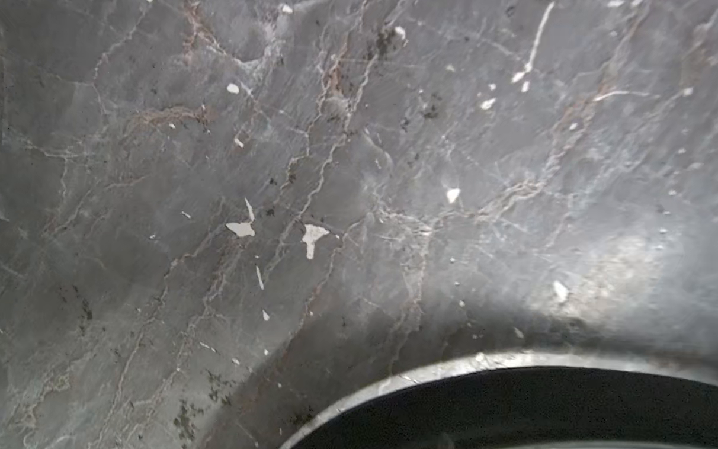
Need depth of the surface at column 291, row 307 from the camera.
Around 5.2in
Camera distance of the surface at column 42, row 101?
Around 4.7in
Please report the distance between the lens and the surface at column 320, row 289.
Around 5.2in
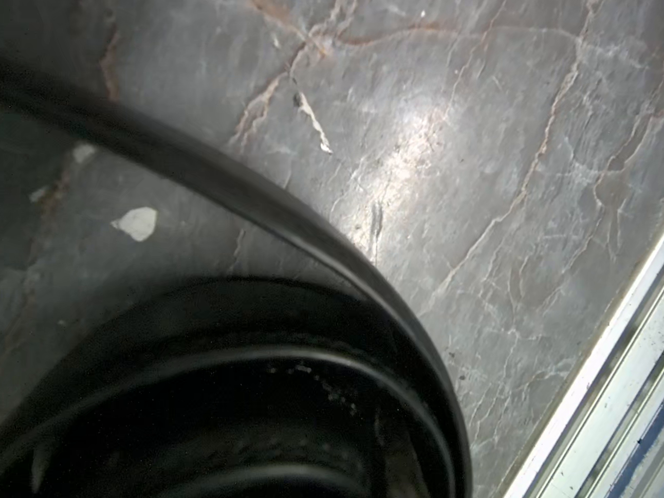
Need depth of the surface at column 497, row 239 from the camera.
Around 4.1in
Camera distance of the surface at column 29, row 65?
Around 2.8in
Please report the distance between the lens and the surface at column 454, row 55.
Around 3.4in
